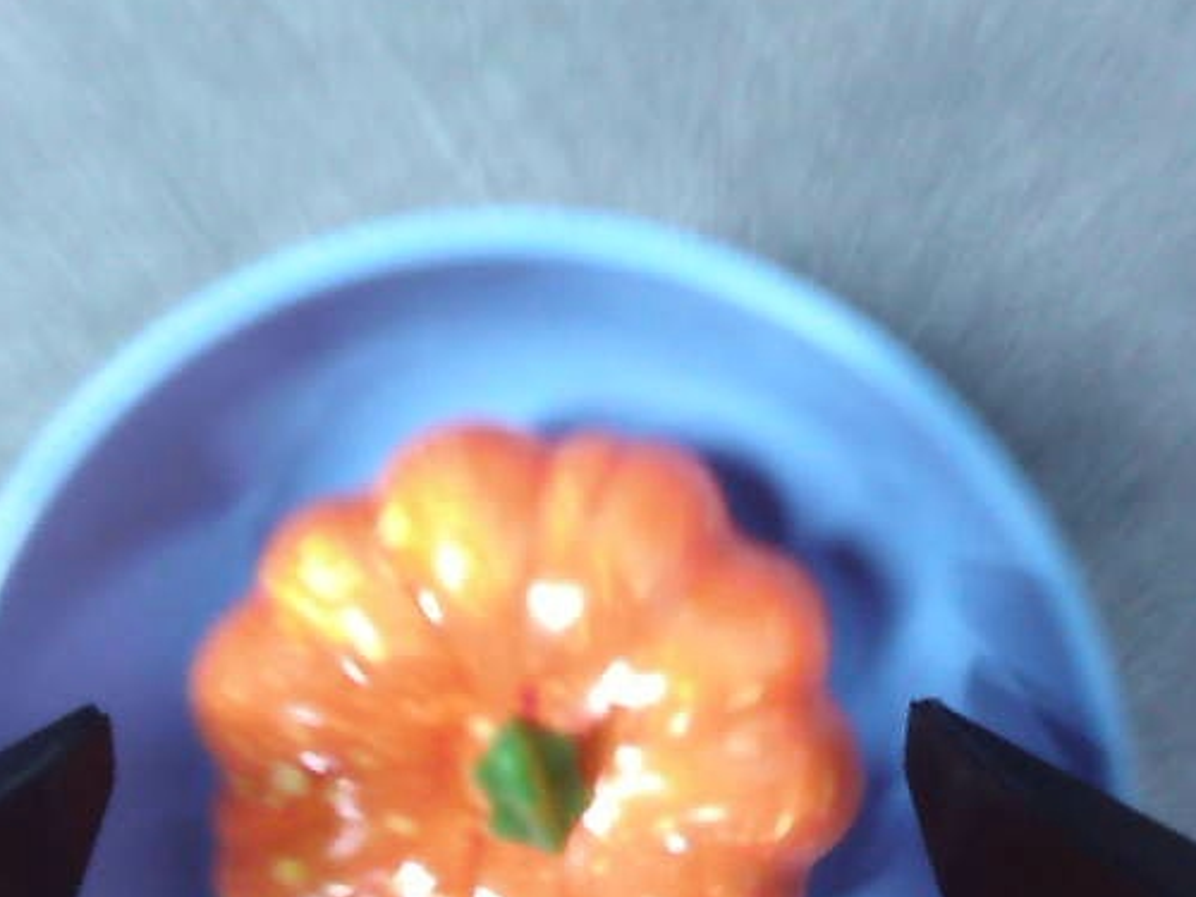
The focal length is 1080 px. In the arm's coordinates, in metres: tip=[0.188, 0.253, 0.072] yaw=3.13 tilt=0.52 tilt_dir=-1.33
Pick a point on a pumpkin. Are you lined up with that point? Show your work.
Pumpkin: at (534, 735)
Spot straight below the gripper: (515, 738)
Error right in the image ≈ 0.003 m
Error up in the image ≈ 0.001 m
Image right, in the arm's axes = (cos(yaw), sin(yaw)) = (cos(3.13), sin(3.13)) = (-1.000, 0.012)
Image up, in the arm's axes = (-sin(yaw), cos(yaw)) = (-0.012, -1.000)
Move = error right × image right + error up × image up = 0.003 × (-1.000, 0.012) + 0.001 × (-0.012, -1.000) = (-0.003, -0.001) m
Goal = tip + move = (0.188, 0.253) + (-0.003, -0.001) = (0.185, 0.252) m
Length of the move = √((-0.003)² + (-0.001)²) = 0.003 m
Lined up (within 0.02 m)? 0.003 < 0.02, so yes
